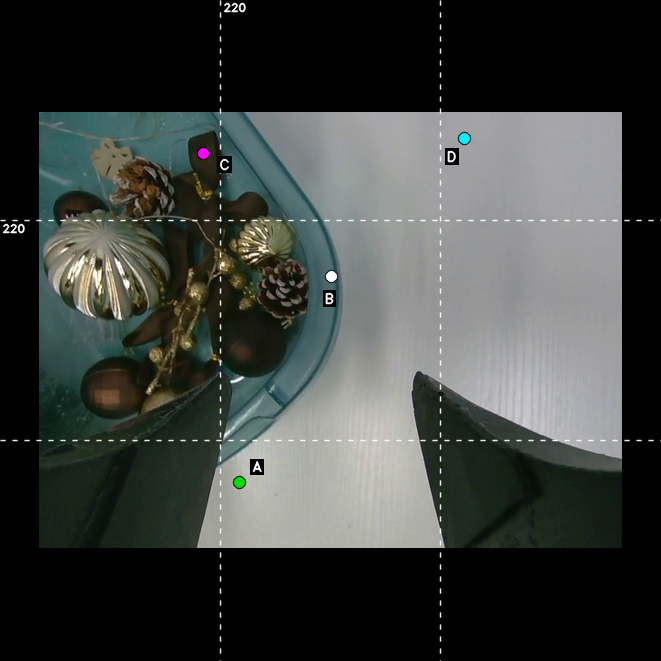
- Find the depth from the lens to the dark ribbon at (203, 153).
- 25.5cm
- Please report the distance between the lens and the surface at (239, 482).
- 28.2cm
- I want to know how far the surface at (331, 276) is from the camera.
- 25.8cm
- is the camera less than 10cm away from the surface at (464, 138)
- no
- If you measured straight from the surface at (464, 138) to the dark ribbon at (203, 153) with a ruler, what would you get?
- 18.1cm
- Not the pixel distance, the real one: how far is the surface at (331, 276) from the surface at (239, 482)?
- 17.8cm
